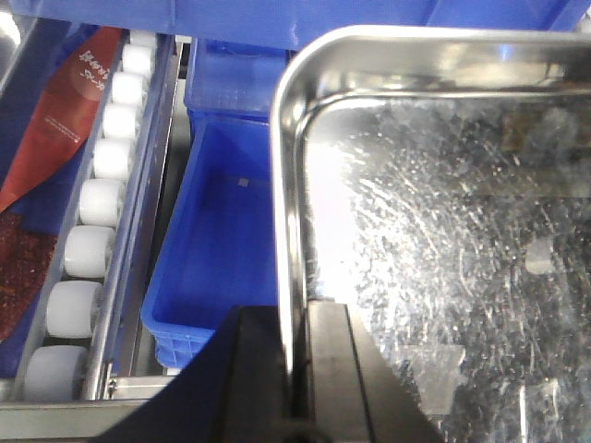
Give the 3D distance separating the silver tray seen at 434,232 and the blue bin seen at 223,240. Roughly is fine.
0.70 meters
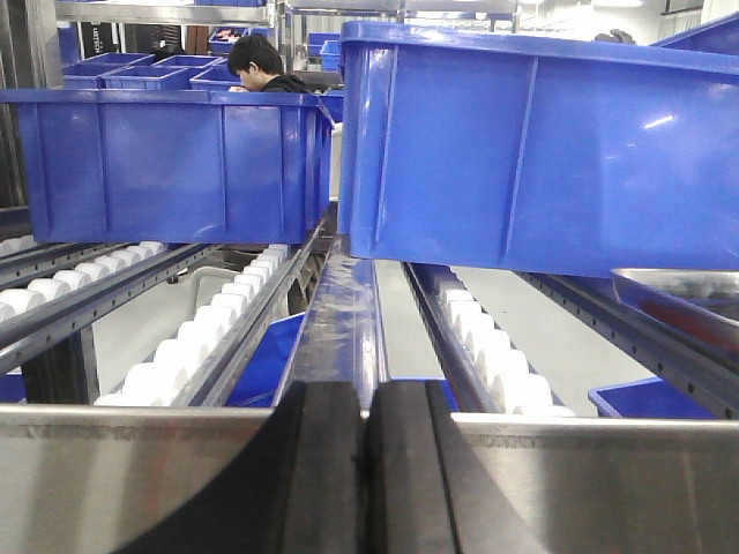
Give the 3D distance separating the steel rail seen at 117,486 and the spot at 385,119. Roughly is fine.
0.32 meters
